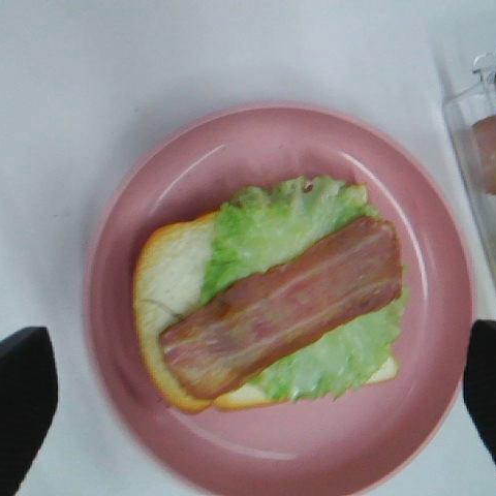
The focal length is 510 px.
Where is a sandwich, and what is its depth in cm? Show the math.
Location: (270, 299)
Opposite edges: (134, 307), (401, 278)
Apparent span = sqrt((401 - 134)^2 + (307 - 278)^2) = 269 px
True span ≈ 13.8 cm
Distance = focal length * true span / apparent span = 510 * 13.8 / 269 = 26.2 cm
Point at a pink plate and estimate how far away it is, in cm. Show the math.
Location: (322, 446)
Opposite edges: (85, 299), (472, 299)
Apparent span = 472 - 85 = 387 px
True span ≈ 20.5 cm
Distance = focal length * true span / apparent span = 510 * 20.5 / 387 = 27.0 cm
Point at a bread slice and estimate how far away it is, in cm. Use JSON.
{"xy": [174, 257], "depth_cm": 24.6}
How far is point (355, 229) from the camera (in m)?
0.265
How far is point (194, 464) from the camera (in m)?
0.252
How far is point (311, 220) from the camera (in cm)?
26.2
